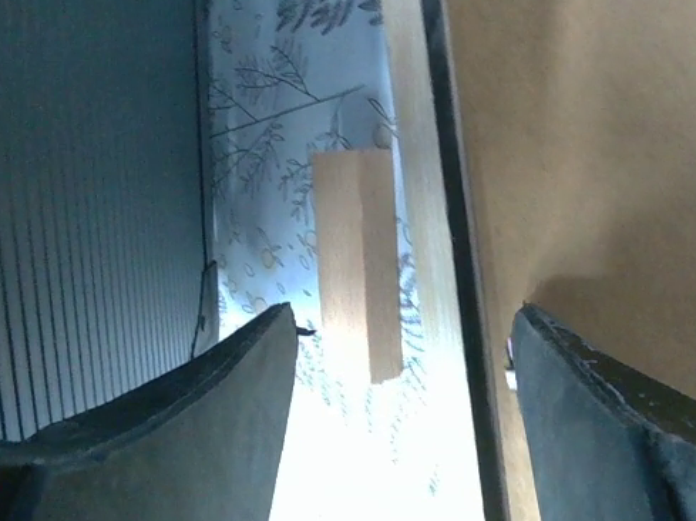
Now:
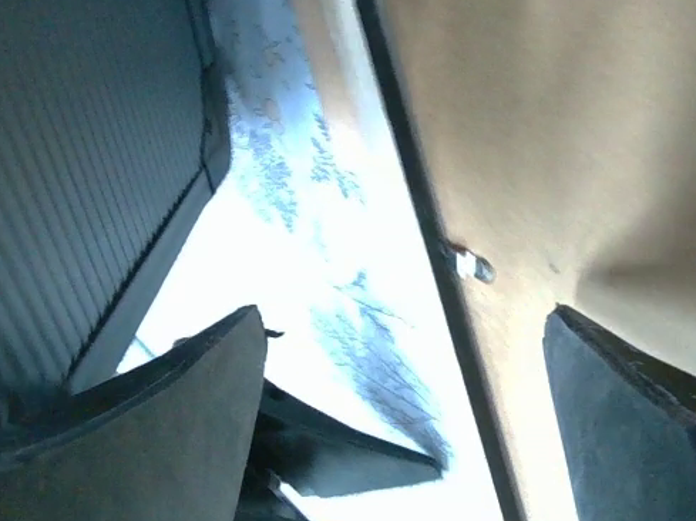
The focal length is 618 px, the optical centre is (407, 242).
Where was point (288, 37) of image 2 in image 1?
[290, 244]
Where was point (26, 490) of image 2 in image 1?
on the gripper
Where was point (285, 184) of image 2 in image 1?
hidden
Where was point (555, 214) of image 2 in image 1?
hidden
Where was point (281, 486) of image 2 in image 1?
out of view
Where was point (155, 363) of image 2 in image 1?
on the gripper
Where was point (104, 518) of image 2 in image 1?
on the gripper
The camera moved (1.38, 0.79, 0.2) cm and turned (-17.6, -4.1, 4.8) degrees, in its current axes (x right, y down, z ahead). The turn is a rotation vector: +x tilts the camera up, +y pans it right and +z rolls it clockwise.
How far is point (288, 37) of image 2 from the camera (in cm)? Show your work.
Same point in image 1: (290, 244)
Lens distortion: small
Corrected for the turn = (290, 244) rotated by (17.6, 4.1, -4.8) degrees = (324, 58)
Shift in x = 324 − 288 = 36 px
Pixels from centre = 324 − 407 = -83 px
Depth = (focal length × move right − pixels from centre × move ahead) ÷ shift = (618 × 1.38 − (-83) × 0.2) ÷ 36 = (852.84 − (-16.6)) ÷ 36 = 869.44 ÷ 36 = 24.2 cm
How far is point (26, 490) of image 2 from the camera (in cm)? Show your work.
Same point in image 1: it moves with the camera, so can't triangulate
Depth by eye ≈ 5.8 cm
